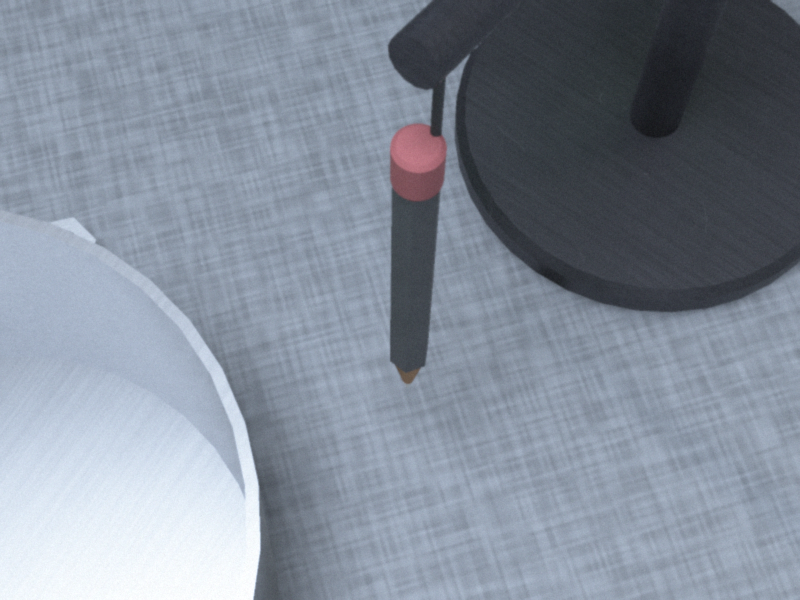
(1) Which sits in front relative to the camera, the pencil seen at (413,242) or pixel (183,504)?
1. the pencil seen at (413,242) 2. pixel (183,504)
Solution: 1. the pencil seen at (413,242)
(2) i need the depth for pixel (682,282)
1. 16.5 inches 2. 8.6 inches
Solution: 1. 16.5 inches
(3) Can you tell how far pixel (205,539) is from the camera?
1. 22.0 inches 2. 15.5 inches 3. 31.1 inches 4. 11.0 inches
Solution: 2. 15.5 inches
